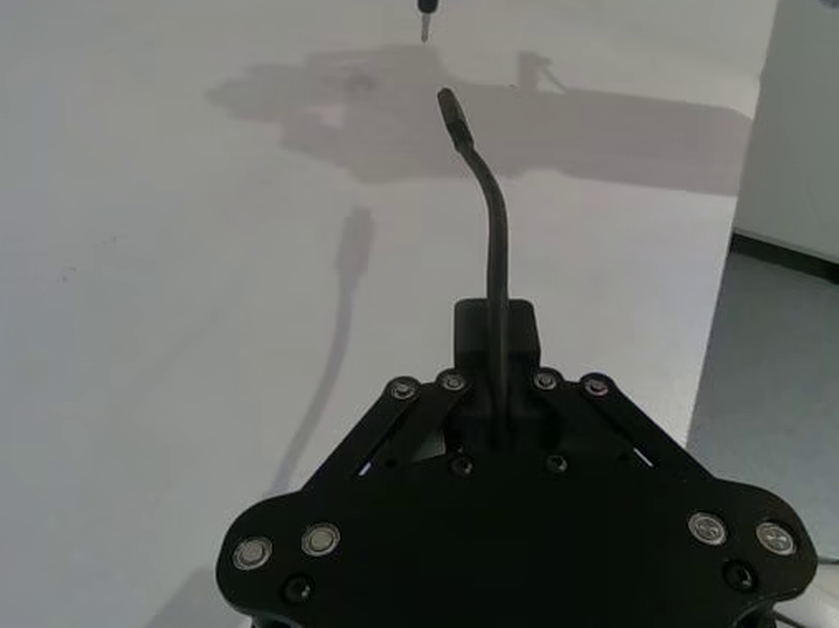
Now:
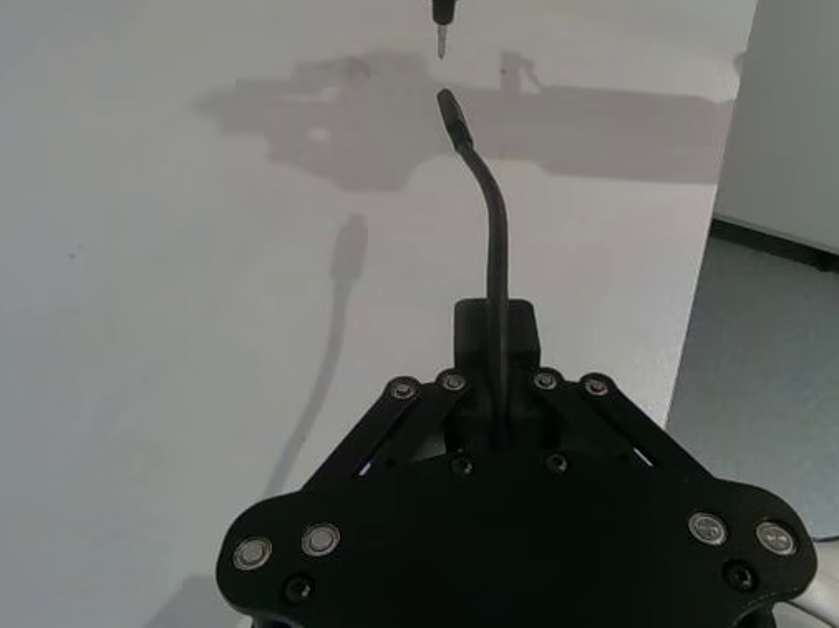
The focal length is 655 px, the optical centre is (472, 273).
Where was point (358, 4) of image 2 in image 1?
[371, 2]
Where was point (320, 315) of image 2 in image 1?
[326, 316]
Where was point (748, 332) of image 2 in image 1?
[760, 345]
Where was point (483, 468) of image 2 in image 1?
on the gripper
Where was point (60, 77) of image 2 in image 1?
[67, 70]
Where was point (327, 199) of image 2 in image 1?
[335, 198]
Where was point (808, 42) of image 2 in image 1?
[824, 51]
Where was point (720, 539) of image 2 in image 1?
on the gripper
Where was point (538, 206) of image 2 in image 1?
[552, 207]
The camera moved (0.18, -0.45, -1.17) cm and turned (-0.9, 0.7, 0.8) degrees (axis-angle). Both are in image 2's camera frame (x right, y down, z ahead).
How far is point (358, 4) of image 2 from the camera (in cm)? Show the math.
In image 1: (371, 2)
Lens distortion: small
Corrected for the turn = (371, 2) rotated by (0.9, -0.7, -0.8) degrees = (358, -9)
Shift in y = -9 - 4 = -13 px
Pixels from centre = -9 - 273 = -282 px
Depth = (focal length * move down - pixels from centre * move ahead) / shift = (655 * (-0.45) - (-282) * (-1.17)) / (-13) = (-294.75 - 329.94) / (-13) = -624.69 / (-13) = 48.1 cm
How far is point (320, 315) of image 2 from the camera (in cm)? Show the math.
In image 1: (326, 316)
Lens distortion: small
Corrected for the turn = (326, 316) rotated by (0.9, -0.7, -0.8) degrees = (318, 308)
Shift in y = 308 - 315 = -7 px, too small to triangulate
Estimated depth ≈ 35.0 cm
